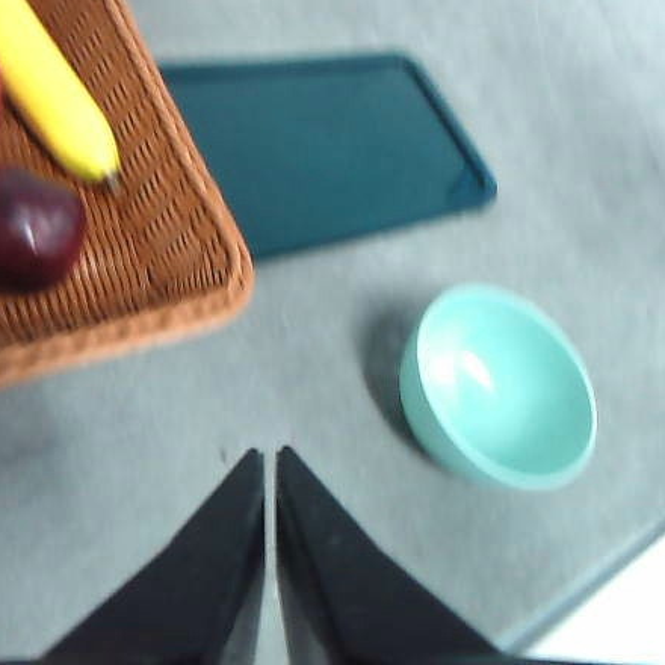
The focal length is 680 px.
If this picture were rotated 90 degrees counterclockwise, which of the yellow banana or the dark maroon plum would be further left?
The yellow banana.
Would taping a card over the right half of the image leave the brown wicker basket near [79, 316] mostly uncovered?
Yes.
